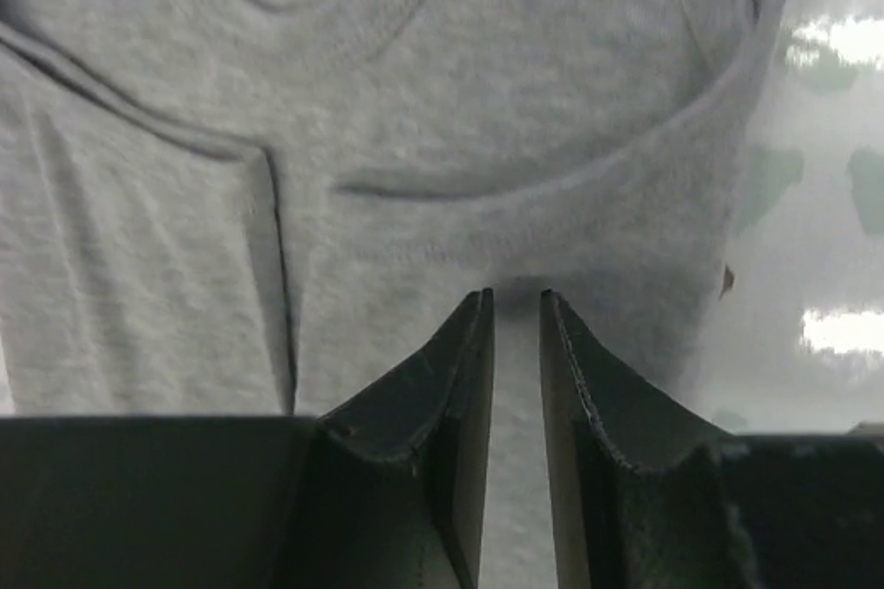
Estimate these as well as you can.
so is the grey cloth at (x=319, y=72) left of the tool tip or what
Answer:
yes
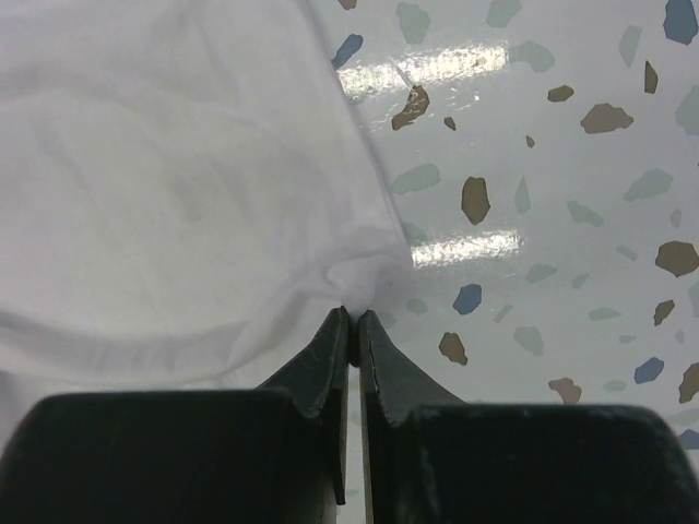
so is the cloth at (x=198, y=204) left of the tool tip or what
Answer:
yes
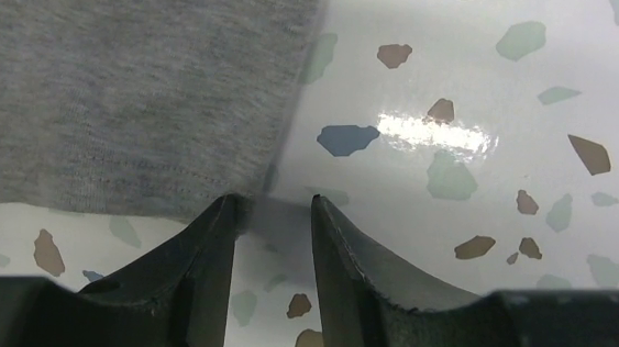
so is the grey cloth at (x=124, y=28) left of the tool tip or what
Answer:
yes
